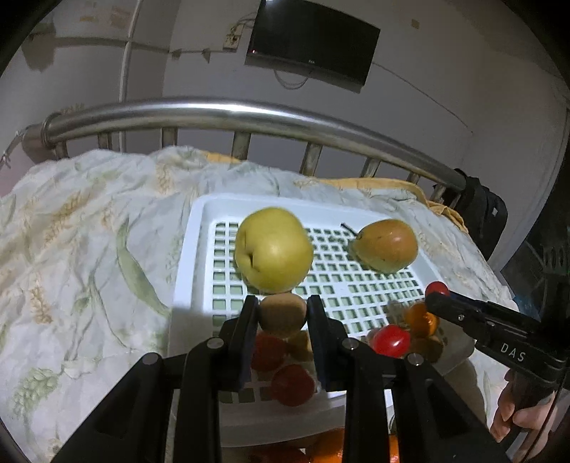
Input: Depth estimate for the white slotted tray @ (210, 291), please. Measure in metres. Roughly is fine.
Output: 0.18 m
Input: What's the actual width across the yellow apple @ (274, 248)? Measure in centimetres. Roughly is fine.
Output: 6 cm
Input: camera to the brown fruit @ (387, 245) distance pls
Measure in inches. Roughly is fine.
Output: 9 in
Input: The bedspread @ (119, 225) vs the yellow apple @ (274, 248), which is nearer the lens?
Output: the yellow apple
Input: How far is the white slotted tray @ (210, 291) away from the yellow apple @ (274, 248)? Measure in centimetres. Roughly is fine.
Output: 7 cm
